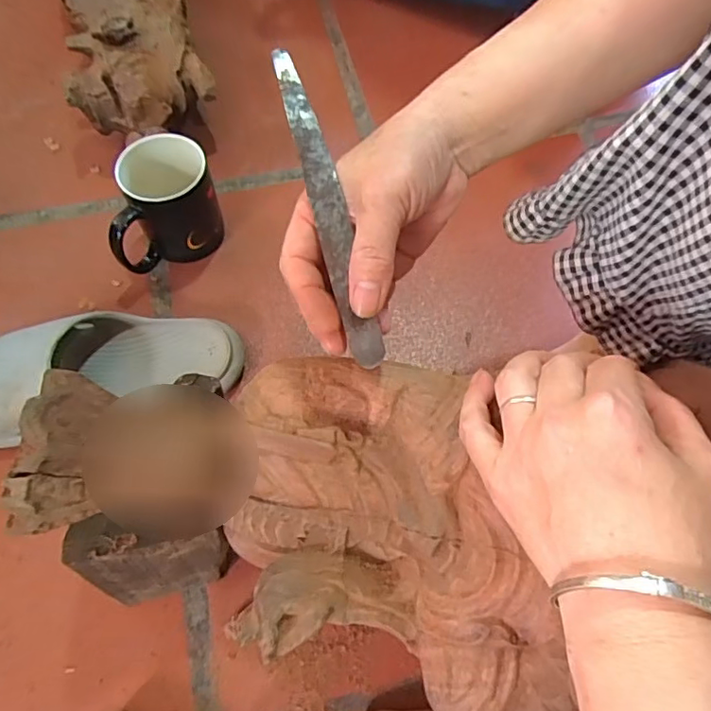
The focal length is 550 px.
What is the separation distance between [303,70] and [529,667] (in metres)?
0.670

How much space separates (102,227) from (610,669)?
22.60 inches

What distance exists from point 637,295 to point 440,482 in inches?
6.35

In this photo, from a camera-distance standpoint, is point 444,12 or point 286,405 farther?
point 444,12

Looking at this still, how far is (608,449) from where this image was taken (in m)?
0.207

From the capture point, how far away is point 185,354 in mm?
498

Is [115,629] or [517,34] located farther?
[115,629]

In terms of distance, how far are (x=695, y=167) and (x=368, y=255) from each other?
153 millimetres

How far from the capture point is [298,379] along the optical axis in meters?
0.317

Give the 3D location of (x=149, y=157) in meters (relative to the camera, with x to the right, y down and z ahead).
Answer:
(-0.193, -0.186, 0.513)

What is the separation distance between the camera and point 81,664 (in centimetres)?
41.7

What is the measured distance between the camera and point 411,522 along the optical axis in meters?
0.297

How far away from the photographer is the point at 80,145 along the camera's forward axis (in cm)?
61.3

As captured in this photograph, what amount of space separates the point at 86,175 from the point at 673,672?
26.00 inches

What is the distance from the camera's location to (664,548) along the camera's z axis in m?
0.194

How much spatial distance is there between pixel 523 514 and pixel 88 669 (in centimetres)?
37.2

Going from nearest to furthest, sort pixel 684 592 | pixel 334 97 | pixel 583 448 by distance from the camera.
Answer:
pixel 684 592 < pixel 583 448 < pixel 334 97

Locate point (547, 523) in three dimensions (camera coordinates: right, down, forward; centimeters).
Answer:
(7.7, 6.7, 21.9)

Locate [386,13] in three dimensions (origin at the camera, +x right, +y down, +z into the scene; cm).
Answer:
(3.9, -43.5, 69.8)

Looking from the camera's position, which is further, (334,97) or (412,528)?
(334,97)

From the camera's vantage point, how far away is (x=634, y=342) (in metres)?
0.347

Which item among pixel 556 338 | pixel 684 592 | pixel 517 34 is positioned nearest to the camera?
pixel 684 592

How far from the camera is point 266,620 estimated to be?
277 millimetres
